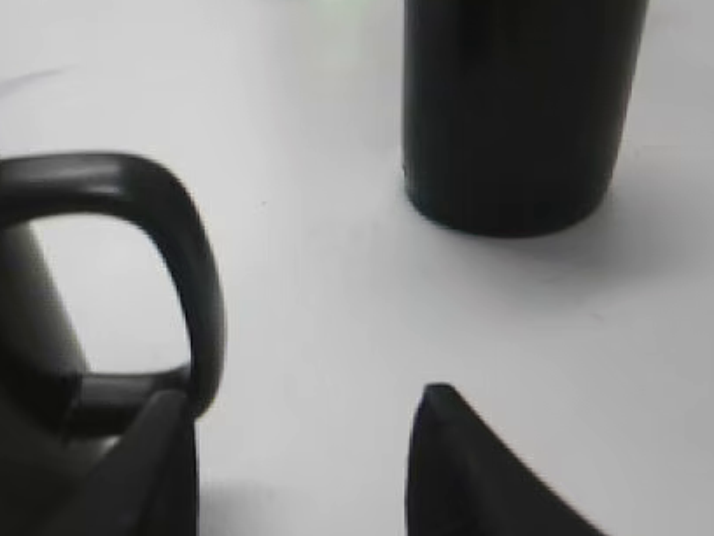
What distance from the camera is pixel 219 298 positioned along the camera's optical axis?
0.149 m

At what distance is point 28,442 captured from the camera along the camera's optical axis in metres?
0.146

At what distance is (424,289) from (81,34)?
23.7 centimetres

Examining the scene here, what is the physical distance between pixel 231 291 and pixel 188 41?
17.7 centimetres

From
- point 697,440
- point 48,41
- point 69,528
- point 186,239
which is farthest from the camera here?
point 48,41

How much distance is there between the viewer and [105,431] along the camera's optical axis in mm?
156

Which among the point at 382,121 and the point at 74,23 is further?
the point at 74,23

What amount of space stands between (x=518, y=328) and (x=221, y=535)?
0.086 m

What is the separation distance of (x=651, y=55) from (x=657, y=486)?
0.197m

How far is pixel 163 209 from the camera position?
13.3 cm

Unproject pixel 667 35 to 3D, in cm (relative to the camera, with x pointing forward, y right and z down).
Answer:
(33.2, 11.6, -8.7)

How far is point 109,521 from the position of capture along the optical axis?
84mm

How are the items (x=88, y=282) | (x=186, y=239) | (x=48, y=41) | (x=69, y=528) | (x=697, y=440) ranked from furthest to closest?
(x=48, y=41) > (x=88, y=282) > (x=697, y=440) > (x=186, y=239) > (x=69, y=528)

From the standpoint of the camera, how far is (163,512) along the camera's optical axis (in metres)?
0.095

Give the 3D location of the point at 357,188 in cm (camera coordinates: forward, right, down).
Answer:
(26.2, 0.0, -2.4)

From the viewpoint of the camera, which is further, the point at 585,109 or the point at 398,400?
the point at 585,109

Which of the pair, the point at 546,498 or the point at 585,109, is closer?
the point at 546,498

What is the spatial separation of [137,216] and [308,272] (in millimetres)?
102

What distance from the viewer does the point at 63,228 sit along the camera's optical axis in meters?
0.258

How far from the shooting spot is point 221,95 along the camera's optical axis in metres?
0.321

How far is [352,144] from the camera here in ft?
0.931

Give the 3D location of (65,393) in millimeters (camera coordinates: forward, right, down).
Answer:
(154, -53, 23)
